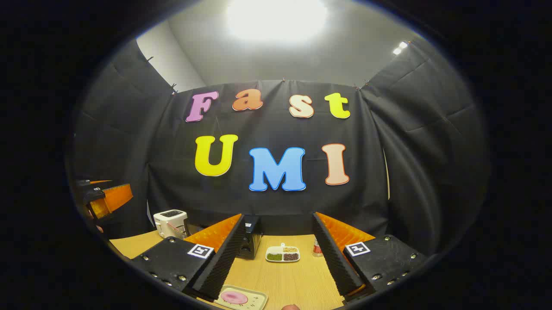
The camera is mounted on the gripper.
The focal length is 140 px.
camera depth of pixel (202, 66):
66.8 in.
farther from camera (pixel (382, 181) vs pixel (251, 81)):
Pixel (251, 81).
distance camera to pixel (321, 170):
32.0 in.
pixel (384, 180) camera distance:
29.9 in.
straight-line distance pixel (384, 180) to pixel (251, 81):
53.5 in.
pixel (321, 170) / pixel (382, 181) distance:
19.8 in.
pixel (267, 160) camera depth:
32.2 in.
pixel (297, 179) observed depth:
31.4 in.
